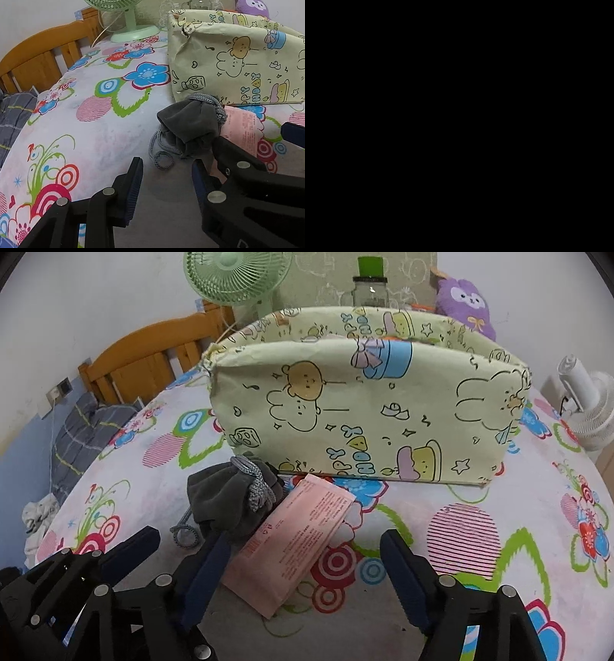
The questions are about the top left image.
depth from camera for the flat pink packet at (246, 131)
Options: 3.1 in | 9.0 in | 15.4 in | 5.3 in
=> 5.3 in
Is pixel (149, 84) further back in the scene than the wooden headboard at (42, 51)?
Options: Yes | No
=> No
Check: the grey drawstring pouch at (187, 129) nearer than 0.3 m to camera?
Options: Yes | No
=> Yes
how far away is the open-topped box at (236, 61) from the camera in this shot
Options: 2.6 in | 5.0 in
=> 5.0 in
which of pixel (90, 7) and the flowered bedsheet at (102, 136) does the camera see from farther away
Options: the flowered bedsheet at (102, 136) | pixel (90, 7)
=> pixel (90, 7)
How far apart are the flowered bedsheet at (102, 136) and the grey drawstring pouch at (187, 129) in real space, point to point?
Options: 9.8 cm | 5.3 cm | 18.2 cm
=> 9.8 cm
